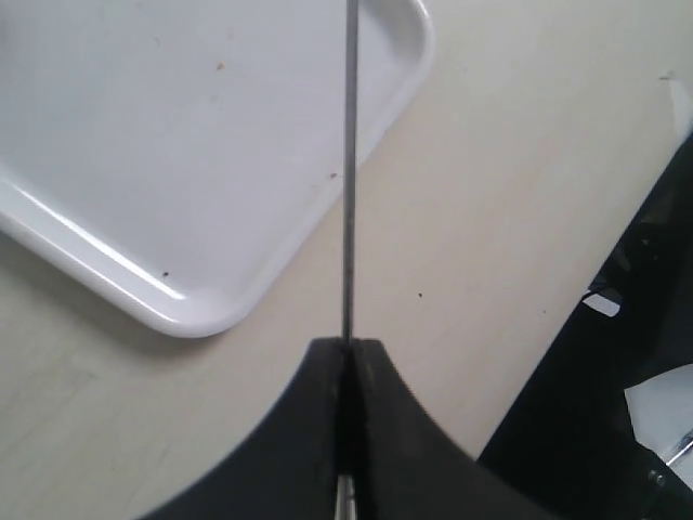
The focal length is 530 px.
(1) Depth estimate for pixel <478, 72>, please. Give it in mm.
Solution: 285 mm.
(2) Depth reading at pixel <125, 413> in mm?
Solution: 226 mm.
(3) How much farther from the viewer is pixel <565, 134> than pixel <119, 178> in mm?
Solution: 88 mm.
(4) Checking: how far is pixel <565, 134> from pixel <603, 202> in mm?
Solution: 49 mm.
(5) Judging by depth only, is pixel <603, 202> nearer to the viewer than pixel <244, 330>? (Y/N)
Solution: N.
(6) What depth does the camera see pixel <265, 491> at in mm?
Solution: 63 mm.
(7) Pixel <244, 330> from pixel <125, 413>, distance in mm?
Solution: 59 mm.
